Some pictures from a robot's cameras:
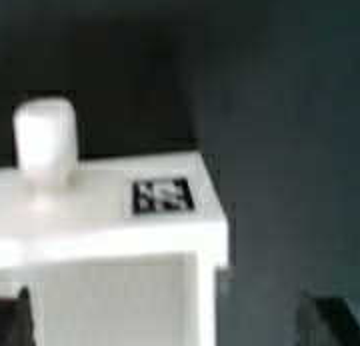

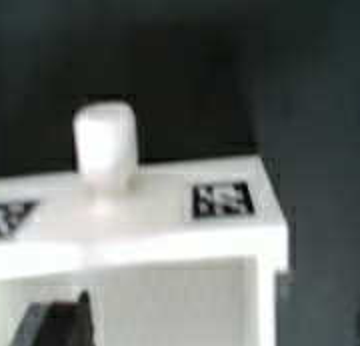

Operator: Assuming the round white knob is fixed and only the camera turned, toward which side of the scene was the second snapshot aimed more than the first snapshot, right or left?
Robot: Left
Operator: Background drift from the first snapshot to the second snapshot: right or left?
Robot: Right
